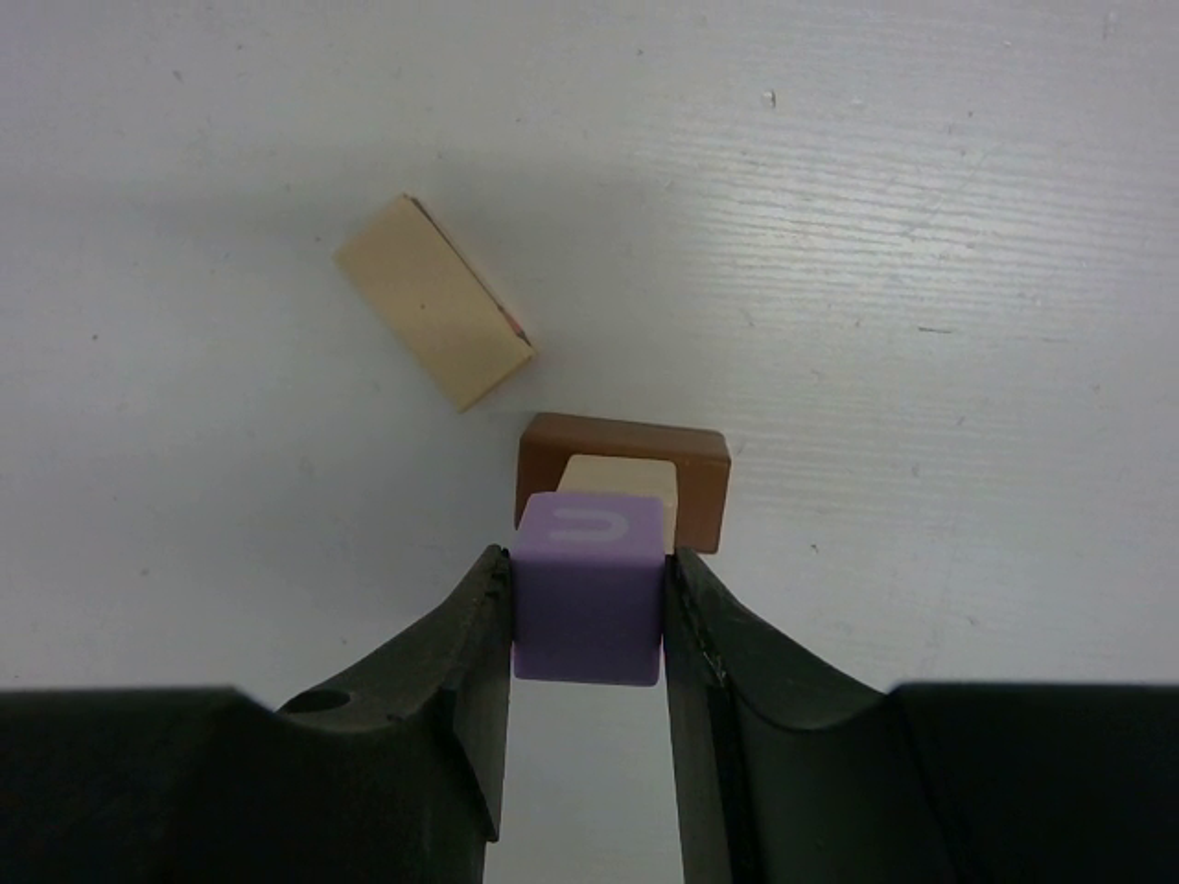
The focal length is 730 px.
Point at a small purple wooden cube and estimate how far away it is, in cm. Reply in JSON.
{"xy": [588, 604], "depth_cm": 13.5}
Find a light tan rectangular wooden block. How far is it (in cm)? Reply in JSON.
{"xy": [433, 299], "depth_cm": 21.0}
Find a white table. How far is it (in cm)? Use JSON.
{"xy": [958, 221], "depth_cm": 20.6}
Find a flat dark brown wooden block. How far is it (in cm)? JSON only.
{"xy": [627, 448], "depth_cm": 20.4}
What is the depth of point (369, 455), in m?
0.240
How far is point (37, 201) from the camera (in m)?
0.227
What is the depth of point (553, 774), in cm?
26.9
